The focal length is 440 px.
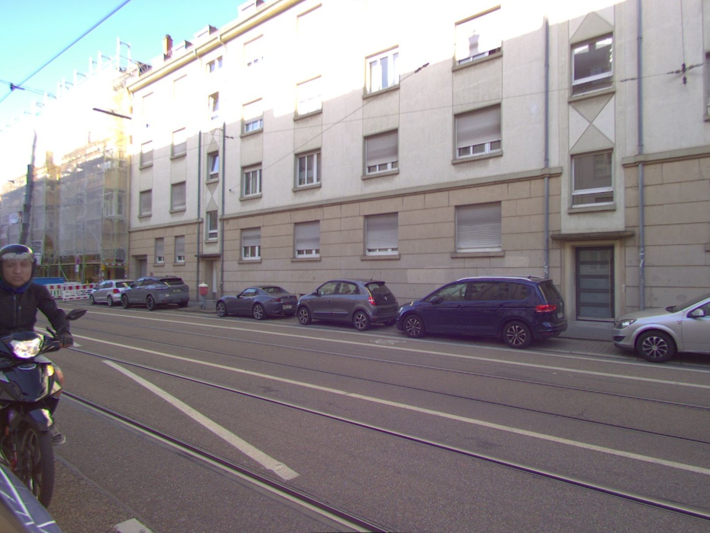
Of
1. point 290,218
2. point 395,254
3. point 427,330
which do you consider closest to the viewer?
point 427,330

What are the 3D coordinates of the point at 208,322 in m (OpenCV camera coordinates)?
(-5.29, 1.97, 16.13)

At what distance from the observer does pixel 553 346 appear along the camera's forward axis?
10339 mm

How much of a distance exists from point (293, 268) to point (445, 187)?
8.34 m

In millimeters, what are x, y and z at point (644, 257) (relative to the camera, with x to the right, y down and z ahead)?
(7879, -234, 11917)

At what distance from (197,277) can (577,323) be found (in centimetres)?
2028

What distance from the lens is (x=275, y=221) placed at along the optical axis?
21666 millimetres

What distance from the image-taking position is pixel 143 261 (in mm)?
31426

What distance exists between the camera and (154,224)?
2926cm

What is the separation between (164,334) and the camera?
1206cm

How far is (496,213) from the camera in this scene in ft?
48.7

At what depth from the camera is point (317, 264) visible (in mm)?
19774

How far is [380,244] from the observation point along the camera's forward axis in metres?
17.9

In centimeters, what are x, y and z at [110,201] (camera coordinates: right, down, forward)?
(-1659, -429, 3029)

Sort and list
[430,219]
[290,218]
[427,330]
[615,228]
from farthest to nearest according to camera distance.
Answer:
[290,218]
[430,219]
[615,228]
[427,330]

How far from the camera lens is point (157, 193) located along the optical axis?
29.1 m

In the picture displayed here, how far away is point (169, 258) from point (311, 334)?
61.3 ft

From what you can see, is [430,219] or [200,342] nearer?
[200,342]

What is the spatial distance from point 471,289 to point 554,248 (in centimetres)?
405

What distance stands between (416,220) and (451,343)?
654 cm

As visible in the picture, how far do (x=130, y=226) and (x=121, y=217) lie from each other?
1063mm

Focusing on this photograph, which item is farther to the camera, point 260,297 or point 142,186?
point 142,186

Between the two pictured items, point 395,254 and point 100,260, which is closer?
point 395,254
